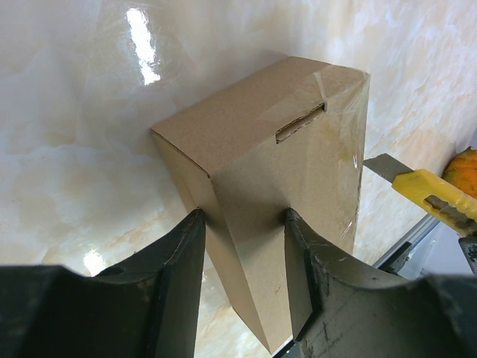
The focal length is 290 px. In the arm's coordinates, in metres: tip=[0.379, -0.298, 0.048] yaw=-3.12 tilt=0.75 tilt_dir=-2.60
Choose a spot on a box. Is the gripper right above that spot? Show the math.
Box: pixel (273, 143)
Going straight down, the gripper lands at: (244, 216)
Offset right in the picture ≈ -0.001 m
Offset up in the picture ≈ 0.047 m
Picture right, in the arm's axes = (cos(yaw), sin(yaw)) = (cos(-3.12), sin(-3.12)) = (-1.000, -0.022)
Picture up, in the arm's axes = (-sin(yaw), cos(yaw)) = (0.022, -1.000)
Move = offset right * picture right + offset up * picture up = -0.001 * (-1.000, -0.022) + 0.047 * (0.022, -1.000) = (0.002, -0.047) m
New position = tip + move = (0.379, -0.298) + (0.002, -0.047) = (0.381, -0.345) m
Length of the move = sqrt(0.002^2 + (-0.047)^2) = 0.047 m
Lined up (within 0.02 m)? 0.047 >= 0.02, so no
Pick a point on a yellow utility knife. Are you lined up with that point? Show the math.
Yellow utility knife: pixel (429, 192)
Going straight down, the gripper lands at: (244, 216)
Offset right in the picture ≈ 0.079 m
Offset up in the picture ≈ 0.010 m
Picture right, in the arm's axes = (cos(yaw), sin(yaw)) = (cos(-3.12), sin(-3.12)) = (-1.000, -0.022)
Picture up, in the arm's axes = (-sin(yaw), cos(yaw)) = (0.022, -1.000)
Move = offset right * picture right + offset up * picture up = 0.079 * (-1.000, -0.022) + 0.010 * (0.022, -1.000) = (-0.079, -0.012) m
New position = tip + move = (0.379, -0.298) + (-0.079, -0.012) = (0.300, -0.310) m
Length of the move = sqrt((-0.079)^2 + (-0.012)^2) = 0.080 m
Lined up (within 0.02 m)? 0.080 >= 0.02, so no
